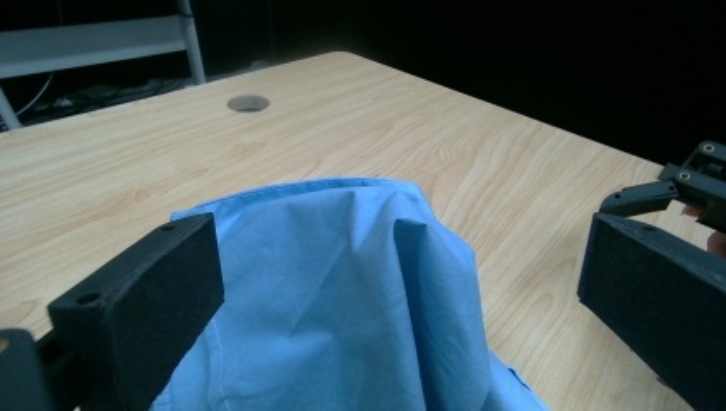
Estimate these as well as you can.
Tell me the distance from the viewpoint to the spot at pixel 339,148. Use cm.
38.1 cm.

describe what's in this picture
A wrist camera view of a piece of blue fabric on a light wood-grain table, with dark gripper jaws on either side and part of another black device at the right edge.

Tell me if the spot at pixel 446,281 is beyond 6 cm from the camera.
Yes.

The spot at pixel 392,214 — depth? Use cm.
12.7 cm.

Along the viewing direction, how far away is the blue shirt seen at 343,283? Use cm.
14.8 cm.

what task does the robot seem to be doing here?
handling or folding fabric

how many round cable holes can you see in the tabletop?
There is one round hole in the tabletop.

